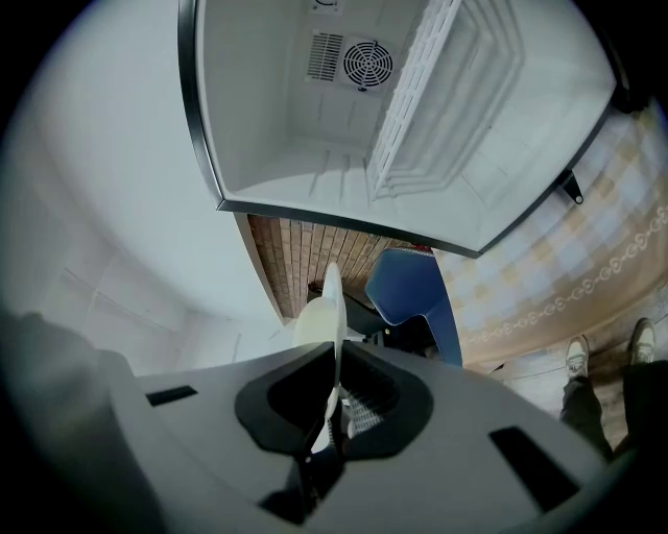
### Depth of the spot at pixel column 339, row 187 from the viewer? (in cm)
21.2 centimetres

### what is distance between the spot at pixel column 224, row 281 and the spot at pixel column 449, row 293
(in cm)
126.5 centimetres

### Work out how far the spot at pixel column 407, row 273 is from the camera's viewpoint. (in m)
0.614 metres

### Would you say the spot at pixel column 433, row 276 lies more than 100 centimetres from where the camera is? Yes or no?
No

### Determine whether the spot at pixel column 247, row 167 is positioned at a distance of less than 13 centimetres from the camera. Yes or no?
No

